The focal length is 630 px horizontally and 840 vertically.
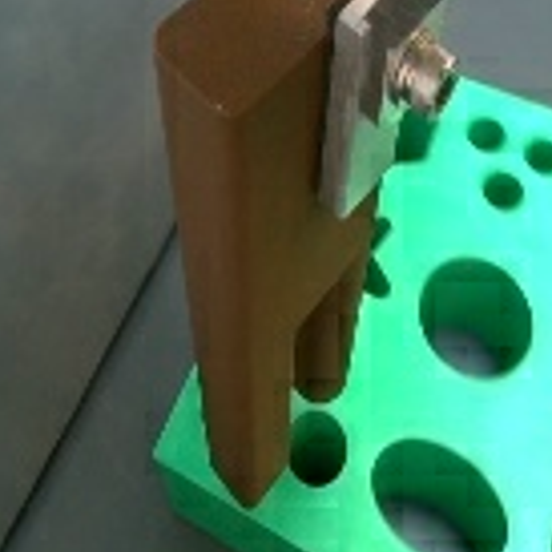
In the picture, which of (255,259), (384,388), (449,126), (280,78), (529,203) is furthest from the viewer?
(449,126)

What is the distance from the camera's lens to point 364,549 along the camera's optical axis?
256 millimetres

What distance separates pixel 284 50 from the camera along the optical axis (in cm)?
11.5

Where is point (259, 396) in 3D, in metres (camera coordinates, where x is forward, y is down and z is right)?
(0.177, 0.025, -0.004)

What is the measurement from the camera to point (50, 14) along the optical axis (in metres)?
0.35

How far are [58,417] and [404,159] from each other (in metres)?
0.23

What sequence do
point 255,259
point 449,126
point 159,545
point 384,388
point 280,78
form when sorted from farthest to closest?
1. point 449,126
2. point 159,545
3. point 384,388
4. point 255,259
5. point 280,78

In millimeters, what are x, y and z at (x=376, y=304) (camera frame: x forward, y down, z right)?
(307, 10, 49)

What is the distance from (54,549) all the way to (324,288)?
0.686 feet

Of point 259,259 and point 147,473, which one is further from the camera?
point 147,473

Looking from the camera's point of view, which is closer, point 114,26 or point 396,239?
point 396,239

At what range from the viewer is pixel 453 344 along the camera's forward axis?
1.141ft

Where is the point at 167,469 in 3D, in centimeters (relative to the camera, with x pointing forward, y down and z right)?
(28.0, 6.4, -4.8)

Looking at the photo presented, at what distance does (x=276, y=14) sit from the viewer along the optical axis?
0.12 m

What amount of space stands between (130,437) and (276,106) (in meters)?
0.25

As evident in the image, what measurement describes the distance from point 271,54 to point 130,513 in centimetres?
24.7

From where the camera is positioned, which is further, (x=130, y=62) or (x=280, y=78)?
(x=130, y=62)

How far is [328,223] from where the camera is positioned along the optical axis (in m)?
0.15

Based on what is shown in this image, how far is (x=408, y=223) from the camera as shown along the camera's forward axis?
1.077 ft

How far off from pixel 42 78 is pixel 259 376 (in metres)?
0.23

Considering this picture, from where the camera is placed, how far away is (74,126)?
35.1 centimetres

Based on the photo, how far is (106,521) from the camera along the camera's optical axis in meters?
0.32

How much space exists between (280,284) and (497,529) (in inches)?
6.70
